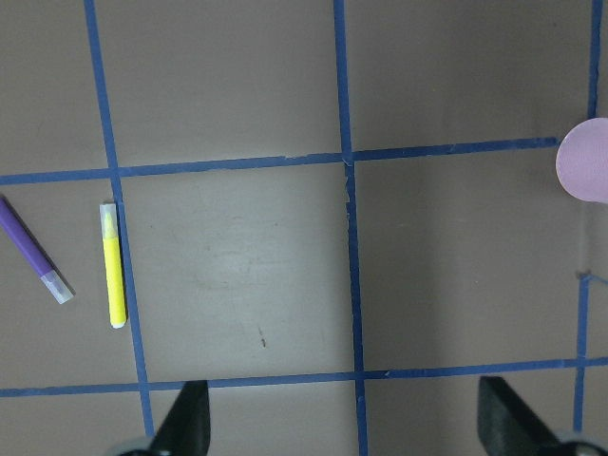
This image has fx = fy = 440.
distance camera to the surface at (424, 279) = 0.462m
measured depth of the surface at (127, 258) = 0.465m
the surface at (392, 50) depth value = 0.425m
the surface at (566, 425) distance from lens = 0.486m
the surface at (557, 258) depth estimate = 0.455m
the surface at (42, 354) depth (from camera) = 0.486m
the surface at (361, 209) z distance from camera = 0.451m
